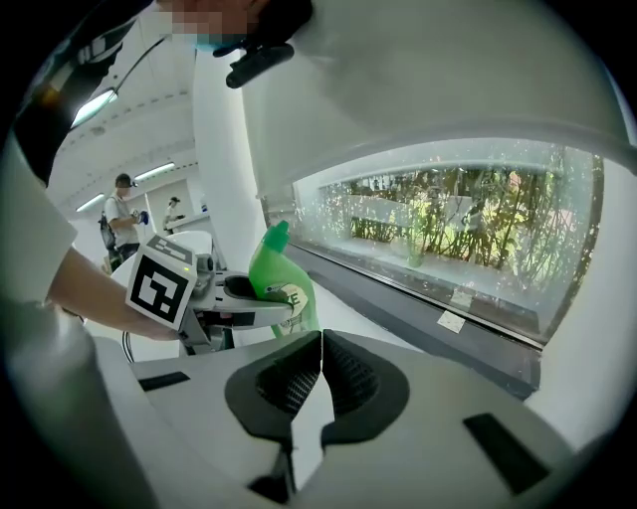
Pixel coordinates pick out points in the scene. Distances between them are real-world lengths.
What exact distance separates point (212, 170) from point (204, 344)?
60.7 centimetres

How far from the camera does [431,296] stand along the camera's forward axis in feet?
0.86

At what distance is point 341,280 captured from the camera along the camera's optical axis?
1.288 feet

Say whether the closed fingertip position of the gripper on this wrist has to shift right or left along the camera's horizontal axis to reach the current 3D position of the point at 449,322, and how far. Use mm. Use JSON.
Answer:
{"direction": "right", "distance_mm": 230}

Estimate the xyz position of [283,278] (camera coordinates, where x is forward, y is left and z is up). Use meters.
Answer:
(0.198, 0.050, -0.033)

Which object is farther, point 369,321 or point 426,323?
point 369,321

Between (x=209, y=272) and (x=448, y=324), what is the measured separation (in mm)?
375

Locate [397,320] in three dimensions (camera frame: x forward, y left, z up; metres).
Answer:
(0.247, -0.143, -0.122)

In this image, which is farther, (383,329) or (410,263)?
(410,263)

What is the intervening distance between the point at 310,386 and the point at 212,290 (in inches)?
5.76

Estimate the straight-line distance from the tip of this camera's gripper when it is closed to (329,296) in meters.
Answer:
0.31

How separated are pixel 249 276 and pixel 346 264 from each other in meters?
0.32

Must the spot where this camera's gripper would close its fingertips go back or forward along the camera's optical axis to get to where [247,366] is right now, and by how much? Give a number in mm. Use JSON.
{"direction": "back", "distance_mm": 51}

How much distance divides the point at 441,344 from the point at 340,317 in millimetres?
210

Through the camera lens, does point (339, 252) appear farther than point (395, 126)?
Yes

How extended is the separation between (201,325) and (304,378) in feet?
0.44

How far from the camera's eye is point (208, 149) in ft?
1.39

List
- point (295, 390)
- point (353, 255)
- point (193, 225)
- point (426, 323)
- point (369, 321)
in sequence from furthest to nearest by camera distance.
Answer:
point (193, 225) > point (353, 255) > point (369, 321) > point (426, 323) > point (295, 390)

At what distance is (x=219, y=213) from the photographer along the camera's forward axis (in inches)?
20.83

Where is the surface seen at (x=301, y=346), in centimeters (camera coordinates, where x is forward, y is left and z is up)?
(8.1, 1.1, -5.4)

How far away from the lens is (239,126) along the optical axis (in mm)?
437

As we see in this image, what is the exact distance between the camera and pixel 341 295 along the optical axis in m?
0.38

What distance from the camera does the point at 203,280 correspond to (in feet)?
0.49

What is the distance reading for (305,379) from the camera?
79 mm

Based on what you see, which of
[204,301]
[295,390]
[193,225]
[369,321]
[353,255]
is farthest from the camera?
[193,225]

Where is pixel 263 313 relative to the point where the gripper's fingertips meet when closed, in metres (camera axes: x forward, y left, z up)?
(0.059, 0.060, -0.017)

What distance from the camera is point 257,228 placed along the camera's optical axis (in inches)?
24.08
